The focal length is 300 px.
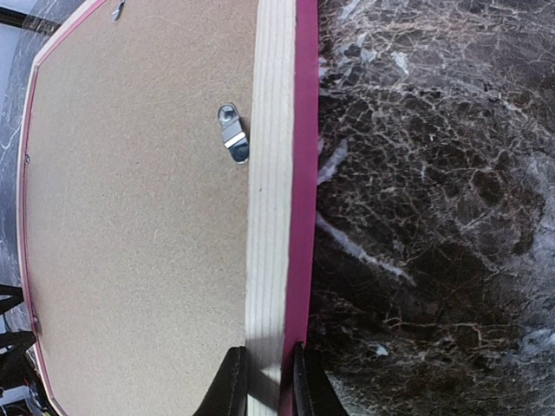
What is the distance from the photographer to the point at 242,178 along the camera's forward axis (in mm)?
105

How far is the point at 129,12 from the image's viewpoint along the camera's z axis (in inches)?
5.70

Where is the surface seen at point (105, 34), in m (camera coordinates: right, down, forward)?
(-0.113, -0.120, 0.158)

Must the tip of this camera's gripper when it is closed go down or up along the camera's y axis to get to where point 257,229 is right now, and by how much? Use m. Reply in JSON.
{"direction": "up", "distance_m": 0.046}

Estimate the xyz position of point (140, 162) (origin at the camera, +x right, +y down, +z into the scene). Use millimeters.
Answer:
(-63, -22, 135)

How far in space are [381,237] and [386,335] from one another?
0.033 m

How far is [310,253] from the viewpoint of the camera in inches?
3.69

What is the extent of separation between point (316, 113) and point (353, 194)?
0.029 meters

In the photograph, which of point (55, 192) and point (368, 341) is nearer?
point (368, 341)

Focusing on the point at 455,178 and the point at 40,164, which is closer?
the point at 455,178

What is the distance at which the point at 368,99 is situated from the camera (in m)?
0.088

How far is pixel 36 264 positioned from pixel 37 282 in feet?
0.068

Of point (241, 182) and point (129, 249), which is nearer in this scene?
point (241, 182)

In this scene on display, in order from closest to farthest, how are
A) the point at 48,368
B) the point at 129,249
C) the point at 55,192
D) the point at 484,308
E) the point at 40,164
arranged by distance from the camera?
the point at 484,308 < the point at 129,249 < the point at 55,192 < the point at 40,164 < the point at 48,368

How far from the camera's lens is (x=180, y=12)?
4.77 inches

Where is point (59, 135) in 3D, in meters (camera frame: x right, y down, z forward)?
(-0.168, -0.058, 0.192)

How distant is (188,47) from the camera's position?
0.388ft

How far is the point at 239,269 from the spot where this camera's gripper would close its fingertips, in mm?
35

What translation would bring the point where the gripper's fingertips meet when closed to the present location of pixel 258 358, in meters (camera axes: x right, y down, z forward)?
(-0.004, -0.004, -0.006)

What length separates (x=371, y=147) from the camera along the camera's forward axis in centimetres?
8.9

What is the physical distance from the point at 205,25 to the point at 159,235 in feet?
0.320

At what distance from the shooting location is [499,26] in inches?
2.49

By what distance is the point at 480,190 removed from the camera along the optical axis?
2.82 inches

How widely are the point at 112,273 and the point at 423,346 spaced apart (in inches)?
6.22

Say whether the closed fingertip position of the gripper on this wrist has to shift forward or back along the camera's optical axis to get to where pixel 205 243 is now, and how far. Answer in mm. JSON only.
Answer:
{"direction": "forward", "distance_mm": 21}

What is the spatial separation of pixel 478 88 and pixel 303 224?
0.230 ft

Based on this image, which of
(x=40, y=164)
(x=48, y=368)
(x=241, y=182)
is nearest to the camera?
(x=241, y=182)
